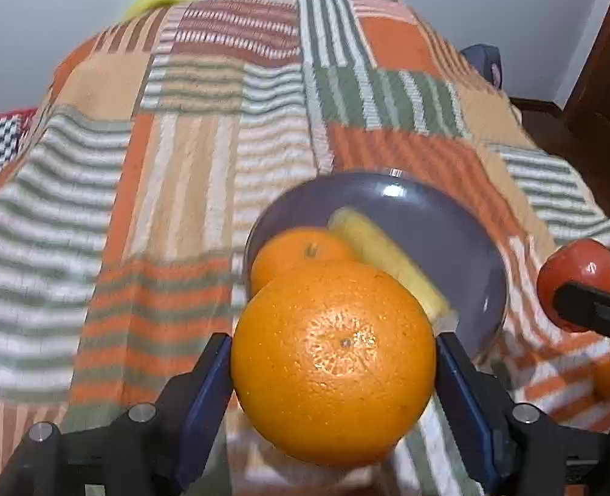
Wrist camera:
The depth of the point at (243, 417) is 0.20 meters.
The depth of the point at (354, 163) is 0.36 meters.
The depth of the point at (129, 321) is 0.22 meters.
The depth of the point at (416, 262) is 0.28 meters.
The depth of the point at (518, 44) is 1.42 meters.
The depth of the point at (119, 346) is 0.21 meters.
